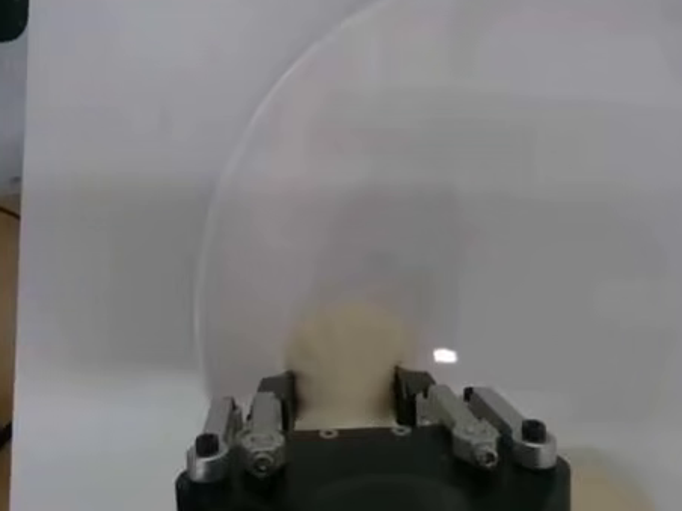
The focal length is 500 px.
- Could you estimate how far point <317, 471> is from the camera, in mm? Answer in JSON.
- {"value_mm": 141}
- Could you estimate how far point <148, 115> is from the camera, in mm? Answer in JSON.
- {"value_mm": 239}
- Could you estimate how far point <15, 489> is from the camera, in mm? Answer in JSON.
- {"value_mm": 230}
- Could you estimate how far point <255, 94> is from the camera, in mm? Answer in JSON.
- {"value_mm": 245}
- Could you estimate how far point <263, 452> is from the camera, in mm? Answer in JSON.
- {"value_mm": 140}
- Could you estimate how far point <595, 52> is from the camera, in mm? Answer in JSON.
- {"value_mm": 239}
